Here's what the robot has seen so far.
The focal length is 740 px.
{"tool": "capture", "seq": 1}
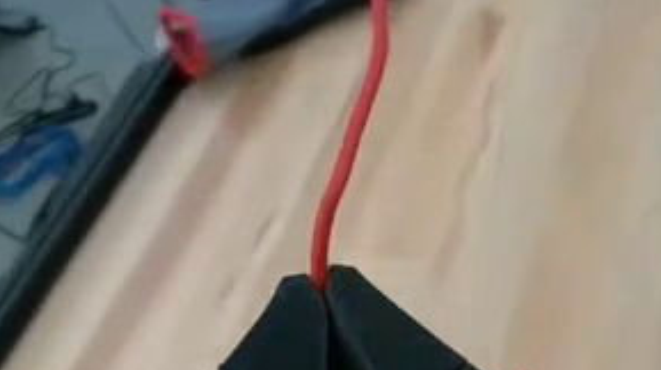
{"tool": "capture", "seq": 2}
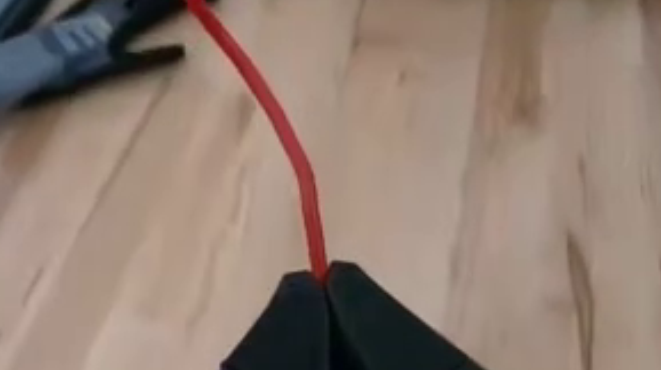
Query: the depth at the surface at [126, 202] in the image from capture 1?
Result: 469 mm.
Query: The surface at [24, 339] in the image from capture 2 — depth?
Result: 396 mm.
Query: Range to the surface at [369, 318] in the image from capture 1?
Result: 87 mm.
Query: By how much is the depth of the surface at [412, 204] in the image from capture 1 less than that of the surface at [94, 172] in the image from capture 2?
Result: 102 mm.
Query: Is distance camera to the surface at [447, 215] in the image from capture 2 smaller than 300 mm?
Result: No.
